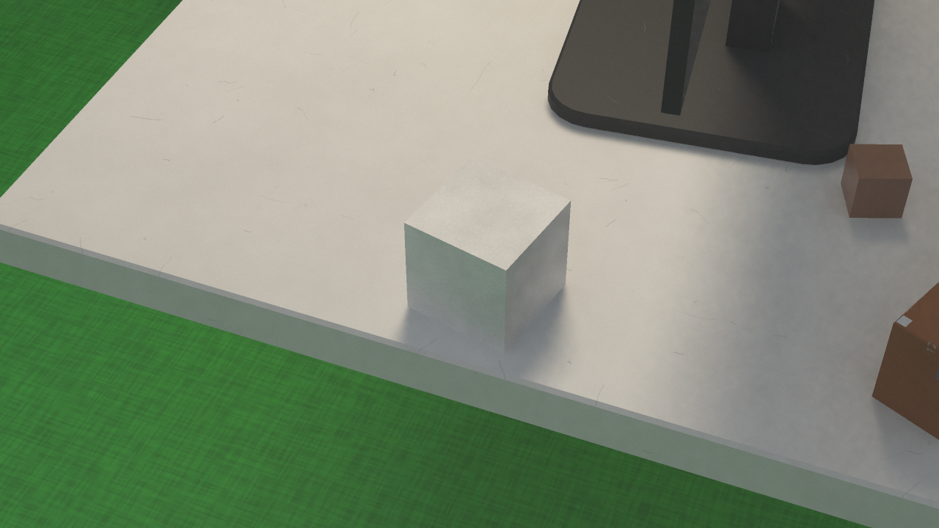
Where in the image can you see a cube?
(876, 181)

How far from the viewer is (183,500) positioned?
1.734m

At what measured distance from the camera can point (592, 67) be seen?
0.837 meters

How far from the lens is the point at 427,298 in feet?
2.310

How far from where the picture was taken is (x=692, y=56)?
61.4 cm

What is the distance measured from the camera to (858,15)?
2.861 feet

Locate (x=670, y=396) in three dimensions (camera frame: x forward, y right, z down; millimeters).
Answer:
(678, 92, 60)

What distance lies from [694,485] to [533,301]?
110.3 cm

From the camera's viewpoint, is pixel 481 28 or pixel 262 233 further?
pixel 481 28

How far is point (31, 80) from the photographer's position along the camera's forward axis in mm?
2302

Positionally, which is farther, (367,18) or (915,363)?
(367,18)

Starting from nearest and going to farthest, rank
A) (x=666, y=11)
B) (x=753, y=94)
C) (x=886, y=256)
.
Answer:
(x=886, y=256) → (x=753, y=94) → (x=666, y=11)

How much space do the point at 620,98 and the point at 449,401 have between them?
3.488ft

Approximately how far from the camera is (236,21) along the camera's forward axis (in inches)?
34.83

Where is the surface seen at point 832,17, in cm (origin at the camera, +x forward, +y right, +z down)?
(87.1, 21.3, -14.5)

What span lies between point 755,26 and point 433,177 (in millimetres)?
207

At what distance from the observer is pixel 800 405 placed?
67.4cm

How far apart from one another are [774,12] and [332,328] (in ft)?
1.028
